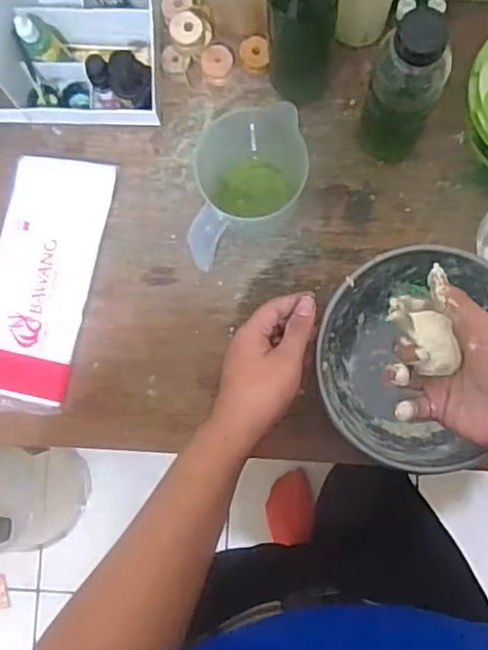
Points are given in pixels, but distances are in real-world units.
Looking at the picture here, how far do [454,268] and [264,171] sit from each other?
0.22m

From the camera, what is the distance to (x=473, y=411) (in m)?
0.52

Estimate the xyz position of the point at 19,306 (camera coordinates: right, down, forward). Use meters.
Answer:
(-0.230, -0.018, 0.699)

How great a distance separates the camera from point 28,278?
0.70 meters

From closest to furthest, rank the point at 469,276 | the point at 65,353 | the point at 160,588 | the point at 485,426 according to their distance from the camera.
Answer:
the point at 160,588
the point at 485,426
the point at 469,276
the point at 65,353

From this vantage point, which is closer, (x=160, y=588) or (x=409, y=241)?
(x=160, y=588)

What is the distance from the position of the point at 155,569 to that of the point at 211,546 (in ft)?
0.18

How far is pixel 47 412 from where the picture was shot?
688 millimetres

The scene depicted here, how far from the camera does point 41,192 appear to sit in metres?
0.71

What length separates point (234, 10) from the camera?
697mm

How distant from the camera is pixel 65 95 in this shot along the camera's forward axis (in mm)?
731

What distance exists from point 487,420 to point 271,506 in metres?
0.88

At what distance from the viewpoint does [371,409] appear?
67.0cm

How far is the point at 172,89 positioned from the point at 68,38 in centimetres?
11.8

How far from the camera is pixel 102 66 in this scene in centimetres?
68.1

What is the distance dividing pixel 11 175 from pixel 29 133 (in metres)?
0.05

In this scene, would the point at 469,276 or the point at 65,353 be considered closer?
the point at 469,276

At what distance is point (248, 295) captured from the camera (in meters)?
0.70

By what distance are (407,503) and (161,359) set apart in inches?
14.55

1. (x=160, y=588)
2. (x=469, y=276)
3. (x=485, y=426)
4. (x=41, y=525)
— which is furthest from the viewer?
(x=41, y=525)

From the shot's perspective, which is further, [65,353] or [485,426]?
[65,353]

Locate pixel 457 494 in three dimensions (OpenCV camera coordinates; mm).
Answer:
(435, 345, 1301)

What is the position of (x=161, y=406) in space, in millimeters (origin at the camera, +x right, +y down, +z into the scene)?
(-85, 85, 685)
